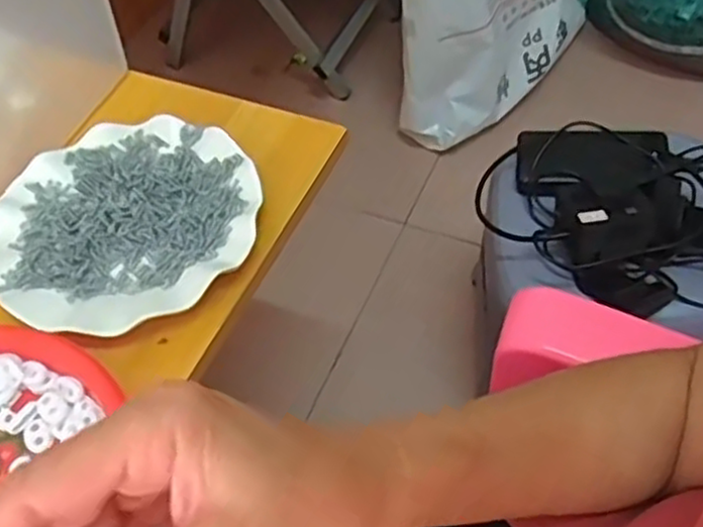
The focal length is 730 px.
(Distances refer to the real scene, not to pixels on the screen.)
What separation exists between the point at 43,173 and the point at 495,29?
2.236 ft

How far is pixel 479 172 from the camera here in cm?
114.4

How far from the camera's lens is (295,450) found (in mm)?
235

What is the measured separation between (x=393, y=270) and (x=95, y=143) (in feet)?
1.858

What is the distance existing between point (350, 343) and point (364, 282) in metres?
0.097

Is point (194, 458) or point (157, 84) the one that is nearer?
point (194, 458)

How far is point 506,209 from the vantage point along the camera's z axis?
75.4 centimetres

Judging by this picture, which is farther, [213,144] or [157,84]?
[157,84]

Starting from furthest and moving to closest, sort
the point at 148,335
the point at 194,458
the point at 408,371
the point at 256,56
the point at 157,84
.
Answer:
the point at 256,56, the point at 408,371, the point at 157,84, the point at 148,335, the point at 194,458

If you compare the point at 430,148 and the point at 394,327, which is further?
the point at 430,148

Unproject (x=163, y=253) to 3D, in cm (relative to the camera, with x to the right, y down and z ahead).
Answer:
(-12.6, -0.6, 51.1)

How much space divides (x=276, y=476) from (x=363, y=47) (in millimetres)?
1149

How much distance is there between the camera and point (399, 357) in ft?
3.224

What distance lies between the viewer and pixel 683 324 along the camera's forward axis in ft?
2.138

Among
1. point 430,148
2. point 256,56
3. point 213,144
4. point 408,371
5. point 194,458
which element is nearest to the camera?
point 194,458

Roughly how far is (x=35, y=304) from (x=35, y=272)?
0.027 meters

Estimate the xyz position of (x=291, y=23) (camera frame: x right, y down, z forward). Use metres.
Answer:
(-0.092, -0.378, 1.176)

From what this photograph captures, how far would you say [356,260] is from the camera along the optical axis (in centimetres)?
106.9

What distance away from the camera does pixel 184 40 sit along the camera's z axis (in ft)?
4.191

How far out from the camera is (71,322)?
18.80 inches

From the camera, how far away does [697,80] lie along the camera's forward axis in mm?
1115

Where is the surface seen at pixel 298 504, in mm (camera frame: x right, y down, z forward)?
(-16, 76, 230)

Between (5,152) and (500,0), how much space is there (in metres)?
0.700
